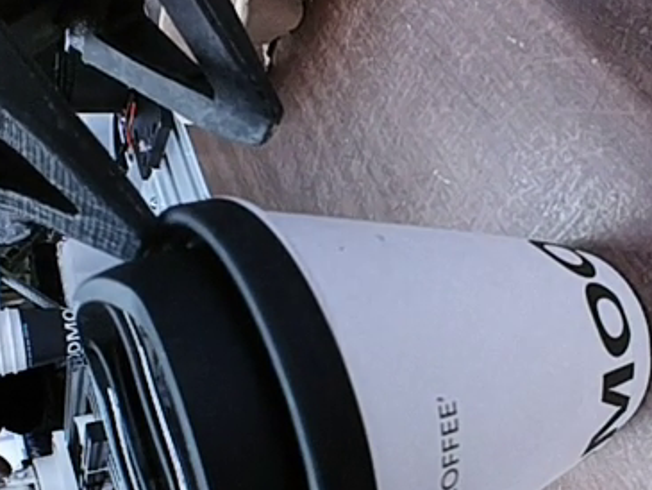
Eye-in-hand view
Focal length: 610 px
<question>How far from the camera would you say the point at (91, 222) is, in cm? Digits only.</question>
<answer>11.4</answer>
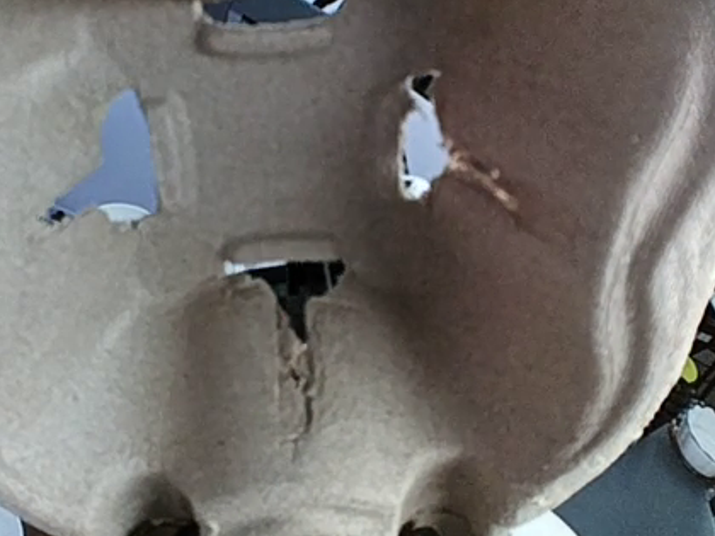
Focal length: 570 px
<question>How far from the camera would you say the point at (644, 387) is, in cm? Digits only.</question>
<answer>6.6</answer>
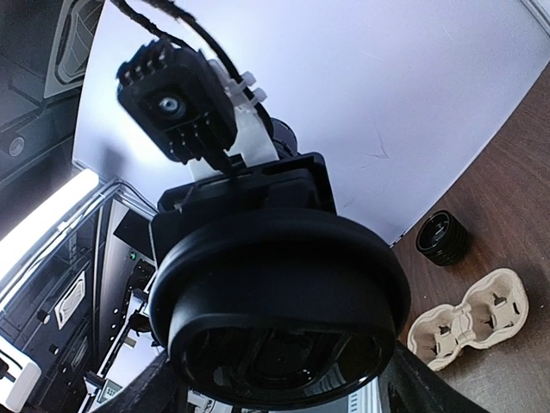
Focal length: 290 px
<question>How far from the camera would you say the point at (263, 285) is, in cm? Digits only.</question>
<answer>6.9</answer>
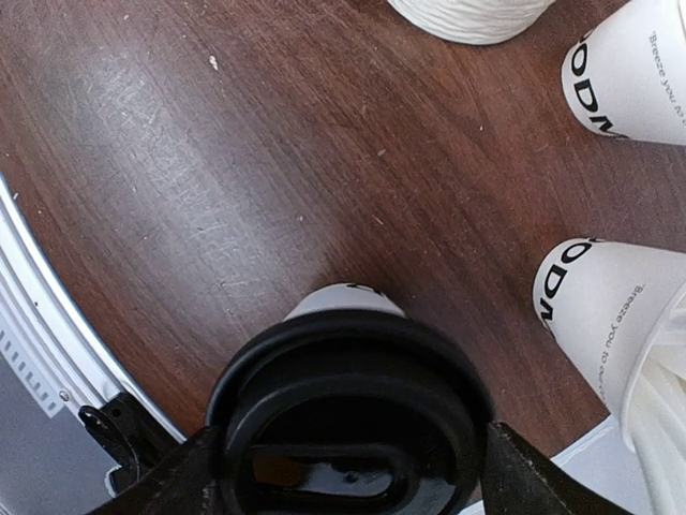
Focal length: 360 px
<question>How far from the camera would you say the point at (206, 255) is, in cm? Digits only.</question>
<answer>19.7</answer>
